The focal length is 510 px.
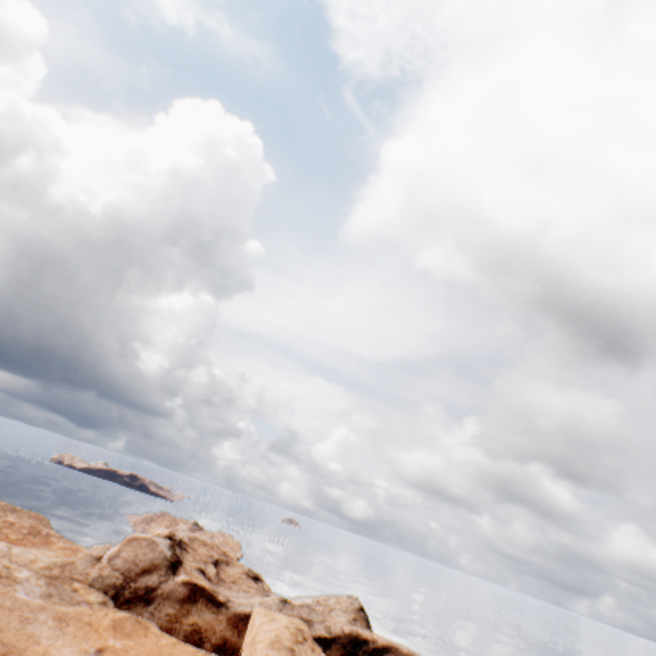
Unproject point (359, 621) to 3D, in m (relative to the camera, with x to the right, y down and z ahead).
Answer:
(2.37, 25.56, 44.74)

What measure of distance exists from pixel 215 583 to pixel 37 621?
24.7 meters

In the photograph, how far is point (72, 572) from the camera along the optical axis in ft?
133

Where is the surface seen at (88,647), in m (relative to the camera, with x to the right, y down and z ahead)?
(-11.69, 15.48, 23.45)

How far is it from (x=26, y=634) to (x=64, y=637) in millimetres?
1777

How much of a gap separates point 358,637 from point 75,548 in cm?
2865

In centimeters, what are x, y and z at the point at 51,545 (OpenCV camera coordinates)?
(-2695, 2121, 4653)

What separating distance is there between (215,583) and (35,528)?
1912 centimetres

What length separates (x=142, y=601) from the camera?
3941cm

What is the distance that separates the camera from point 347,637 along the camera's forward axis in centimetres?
4056

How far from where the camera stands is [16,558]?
39.6 m

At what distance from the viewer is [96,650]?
23311 mm

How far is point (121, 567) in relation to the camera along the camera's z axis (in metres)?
41.1

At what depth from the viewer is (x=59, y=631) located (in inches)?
959

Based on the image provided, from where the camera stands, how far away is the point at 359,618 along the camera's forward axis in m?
45.1

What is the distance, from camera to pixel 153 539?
43.4m

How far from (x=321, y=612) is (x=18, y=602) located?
1041 inches

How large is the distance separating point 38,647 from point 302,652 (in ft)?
54.7
